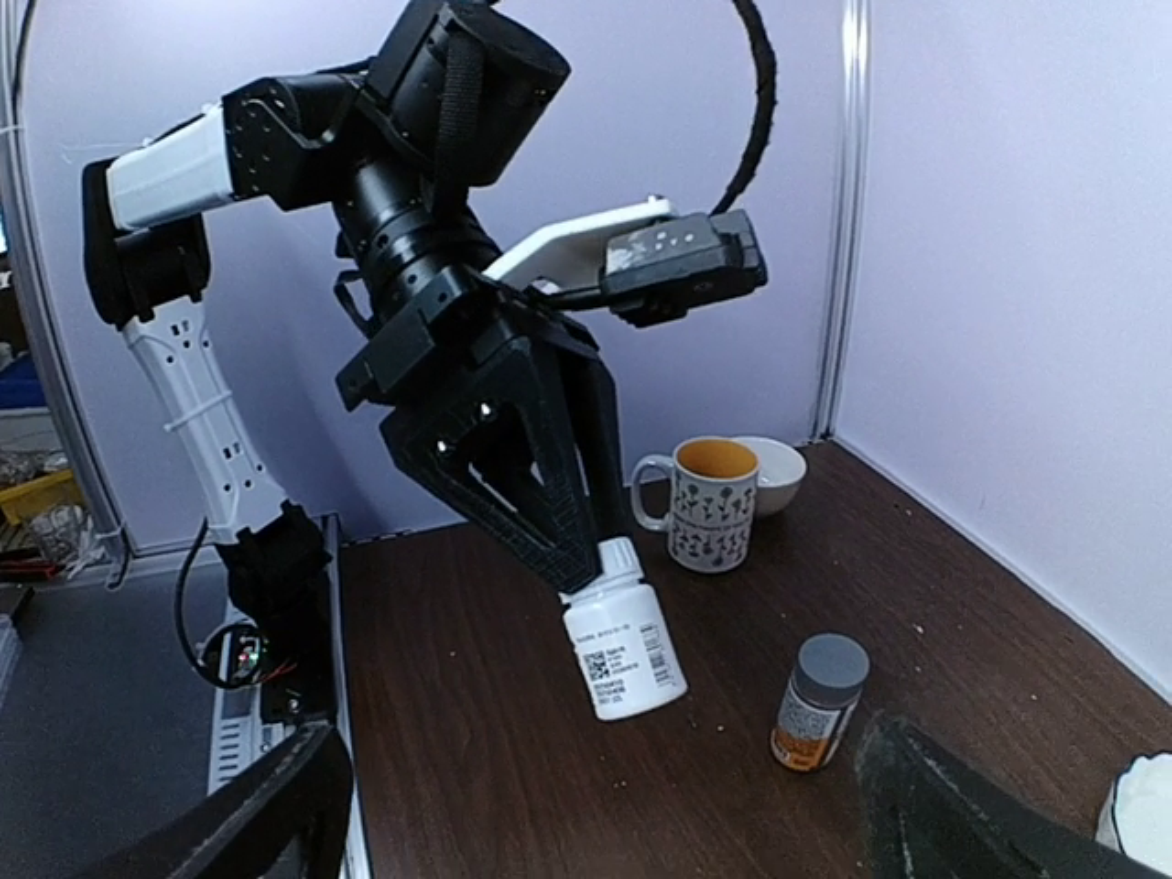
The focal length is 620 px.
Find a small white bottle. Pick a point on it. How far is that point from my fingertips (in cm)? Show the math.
Where the fingertips would meet: pixel (604, 767), depth: about 9.2 cm
Small white bottle: pixel (616, 627), depth: about 18.9 cm
Forward = object depth - fingertip depth = 18.9 - 9.2 = 9.7 cm
Right of the fingertips: about 0.5 cm
Down from the fingertips: about 0.6 cm
Total distance = sqrt(forward^2 + right^2 + down^2) = sqrt(9.7^2 + 0.5^2 + 0.6^2) = 9.7 cm
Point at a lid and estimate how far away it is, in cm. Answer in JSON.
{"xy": [832, 669], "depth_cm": 37.8}
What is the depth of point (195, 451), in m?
0.417
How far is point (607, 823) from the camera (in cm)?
38.5
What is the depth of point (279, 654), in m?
0.491
